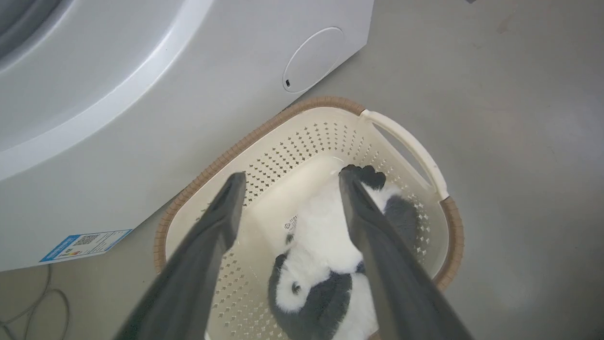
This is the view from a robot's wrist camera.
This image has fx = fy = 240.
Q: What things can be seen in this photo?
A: There is a laundry basket, a black and white plush item, part of a white appliance, a cable and two gripper fingers.
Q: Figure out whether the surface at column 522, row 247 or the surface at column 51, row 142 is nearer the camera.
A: The surface at column 51, row 142.
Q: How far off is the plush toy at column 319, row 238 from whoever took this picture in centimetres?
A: 26.3 centimetres.
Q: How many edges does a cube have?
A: A cube has 12 edges.
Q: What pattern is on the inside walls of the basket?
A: Rows of small holes
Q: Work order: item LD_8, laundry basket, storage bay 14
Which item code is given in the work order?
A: The item code is LD_8.
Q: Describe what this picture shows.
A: A gripper is held above a cream basket with a fluffy black and white plush item inside, next to a white appliance on a grey floor.
